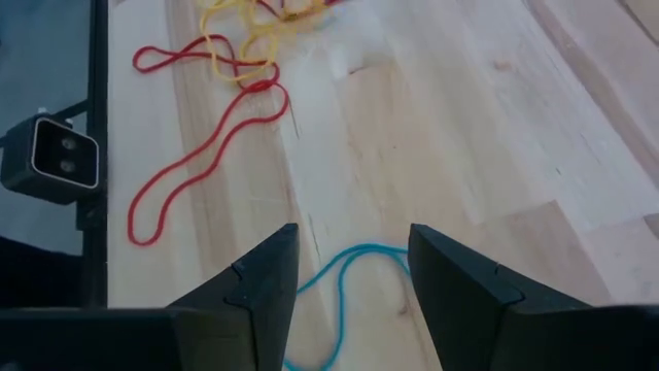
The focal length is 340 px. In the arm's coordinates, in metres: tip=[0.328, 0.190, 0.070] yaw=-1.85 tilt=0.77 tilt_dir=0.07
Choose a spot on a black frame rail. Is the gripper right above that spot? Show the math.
Black frame rail: at (98, 124)
Where the gripper would land: (394, 267)
Gap right in the picture ≈ -0.232 m
Gap up in the picture ≈ 0.119 m
Picture right, in the arm's axes = (cos(yaw), sin(yaw)) = (cos(-1.85), sin(-1.85)) = (-0.276, -0.961)
Picture up, in the arm's axes = (-sin(yaw), cos(yaw)) = (0.961, -0.276)
Move = gap right × picture right + gap up × picture up = -0.232 × (-0.276, -0.961) + 0.119 × (0.961, -0.276) = (0.178, 0.190) m
Target = tip + move = (0.328, 0.190) + (0.178, 0.190) = (0.506, 0.380) m
Distance to move = √(0.178² + 0.190²) = 0.260 m
Lined up (within 0.02 m)? 0.260 ≥ 0.02, so no
